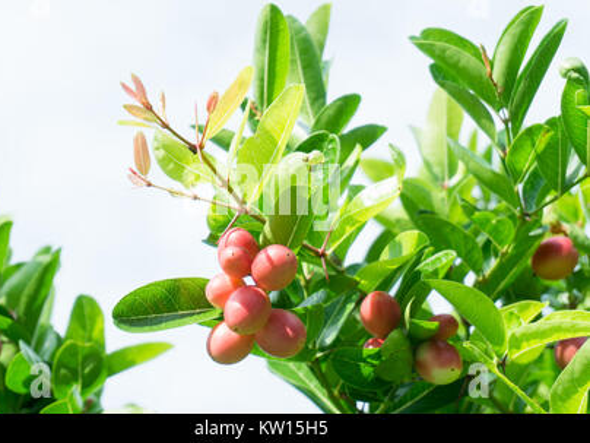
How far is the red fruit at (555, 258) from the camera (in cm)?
84.7
